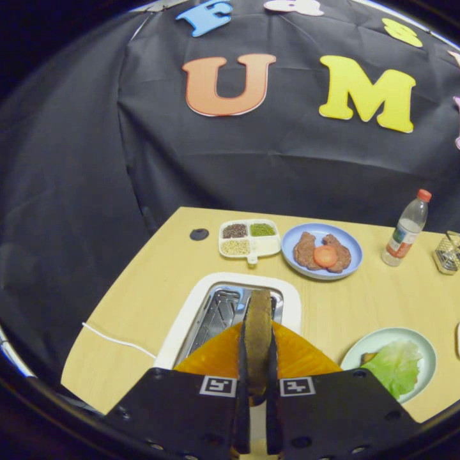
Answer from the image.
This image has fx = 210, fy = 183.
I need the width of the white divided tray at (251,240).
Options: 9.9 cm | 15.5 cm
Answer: 15.5 cm
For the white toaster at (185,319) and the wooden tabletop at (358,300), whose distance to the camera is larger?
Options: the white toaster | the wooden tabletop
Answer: the wooden tabletop
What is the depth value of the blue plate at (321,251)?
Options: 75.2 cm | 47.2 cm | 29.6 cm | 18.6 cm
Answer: 47.2 cm
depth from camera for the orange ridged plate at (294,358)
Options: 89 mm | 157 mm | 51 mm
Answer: 89 mm
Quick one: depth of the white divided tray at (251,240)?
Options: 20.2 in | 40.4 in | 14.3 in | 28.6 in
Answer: 20.2 in
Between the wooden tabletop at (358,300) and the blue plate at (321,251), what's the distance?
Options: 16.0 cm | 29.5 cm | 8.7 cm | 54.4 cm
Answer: 16.0 cm
